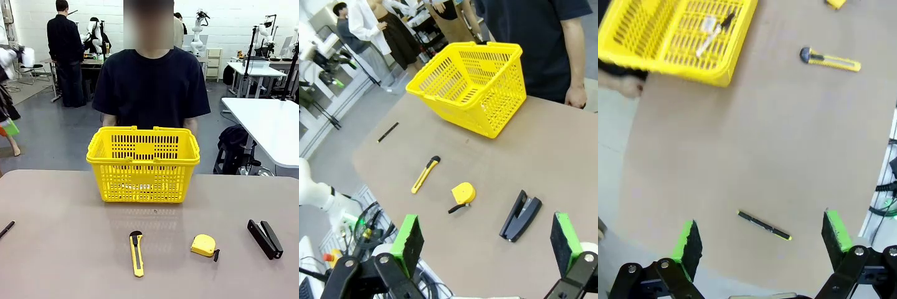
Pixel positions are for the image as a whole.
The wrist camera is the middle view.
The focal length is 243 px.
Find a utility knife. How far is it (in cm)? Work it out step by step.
Position in the image: (424, 173)
Opposite edges: (411, 192), (438, 156)
Size in pixels = sqrt((438 - 411)^2 + (192 - 156)^2) = 45 px
Physical size ≈ 14.6 cm
Depth = focal length * physical size / size in pixels = 243 * 14.6 / 45 = 78.8 cm
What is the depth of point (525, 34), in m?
0.779
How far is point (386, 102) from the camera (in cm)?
334.3
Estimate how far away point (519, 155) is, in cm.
66.3
